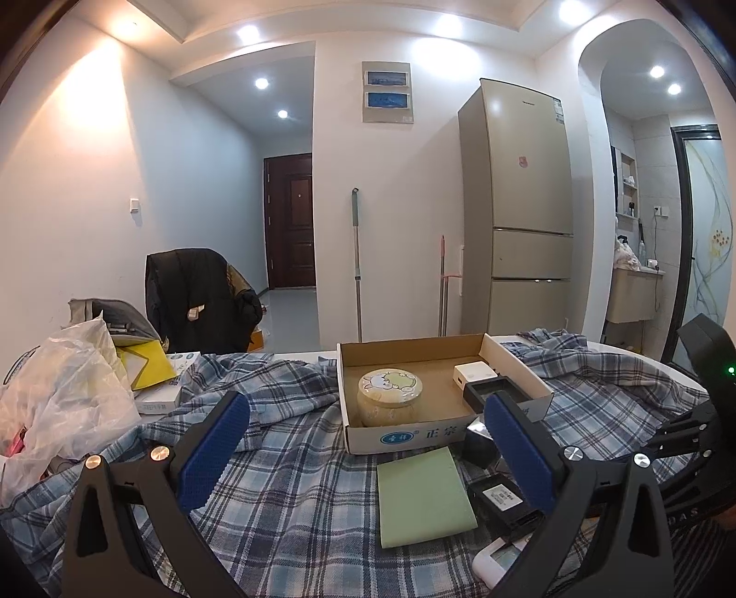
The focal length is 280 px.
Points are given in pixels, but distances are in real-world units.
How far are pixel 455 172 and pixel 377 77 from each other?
0.83 m

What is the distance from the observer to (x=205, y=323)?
124.9 cm

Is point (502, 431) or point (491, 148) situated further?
point (491, 148)

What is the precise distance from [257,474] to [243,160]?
12.880 ft

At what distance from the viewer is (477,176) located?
1334mm

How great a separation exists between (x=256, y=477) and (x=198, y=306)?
1289 millimetres

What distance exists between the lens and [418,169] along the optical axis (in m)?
1.58

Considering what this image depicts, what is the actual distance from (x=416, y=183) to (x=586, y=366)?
5.039 ft

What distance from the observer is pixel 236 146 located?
2.84 meters

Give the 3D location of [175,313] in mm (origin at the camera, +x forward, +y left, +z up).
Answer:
(1200, 978, -11)

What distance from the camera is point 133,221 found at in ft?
4.39

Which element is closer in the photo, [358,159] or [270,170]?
[358,159]

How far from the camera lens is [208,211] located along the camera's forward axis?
7.888 feet

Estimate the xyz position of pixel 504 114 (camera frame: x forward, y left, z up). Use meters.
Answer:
(1.033, -0.679, 0.977)

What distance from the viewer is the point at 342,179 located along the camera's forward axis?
159.2cm

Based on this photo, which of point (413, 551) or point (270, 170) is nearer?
point (413, 551)

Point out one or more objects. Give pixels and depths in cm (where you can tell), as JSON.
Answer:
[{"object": "cardboard box", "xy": [354, 436], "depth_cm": 23.9}, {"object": "black jacket", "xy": [197, 294], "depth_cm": 124.5}, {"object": "plastic bag", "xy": [60, 400]}, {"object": "fridge", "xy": [520, 216], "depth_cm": 118.6}]

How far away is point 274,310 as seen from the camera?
130.13 inches
